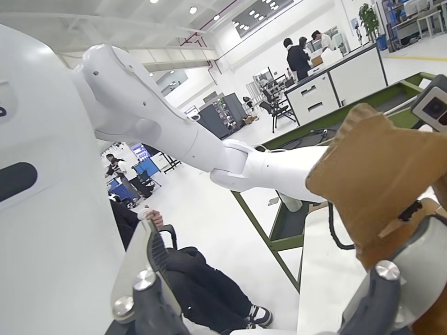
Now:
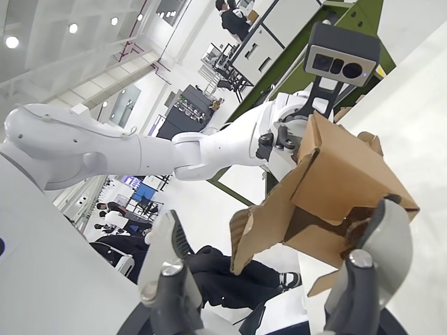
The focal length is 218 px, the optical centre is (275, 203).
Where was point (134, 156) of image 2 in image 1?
[186, 142]
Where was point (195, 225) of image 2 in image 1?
[182, 219]
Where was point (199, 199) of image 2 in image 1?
[197, 197]
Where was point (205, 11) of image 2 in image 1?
[273, 38]
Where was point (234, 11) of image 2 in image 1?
[303, 50]
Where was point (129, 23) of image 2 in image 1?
[205, 18]
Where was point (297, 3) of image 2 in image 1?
[364, 71]
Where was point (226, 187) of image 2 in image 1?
[243, 202]
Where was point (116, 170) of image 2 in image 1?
[161, 146]
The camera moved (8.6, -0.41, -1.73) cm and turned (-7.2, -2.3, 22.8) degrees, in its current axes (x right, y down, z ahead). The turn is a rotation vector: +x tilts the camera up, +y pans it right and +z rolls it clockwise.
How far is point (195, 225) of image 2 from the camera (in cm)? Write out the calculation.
Same point in image 1: (182, 219)
Lens distortion: small
With the camera's turn undone = (182, 219) rotated by (7.2, 2.3, -22.8) degrees = (201, 224)
Disparity in x = 201 − 195 = 6 px, too small to triangulate
Depth ≈ 282.1 cm
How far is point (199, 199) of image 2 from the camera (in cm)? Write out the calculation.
Same point in image 1: (197, 197)
Lens distortion: small
With the camera's turn undone = (197, 197) rotated by (7.2, 2.3, -22.8) degrees = (205, 199)
Disparity in x = 205 − 199 = 6 px, too small to triangulate
Depth ≈ 315.4 cm
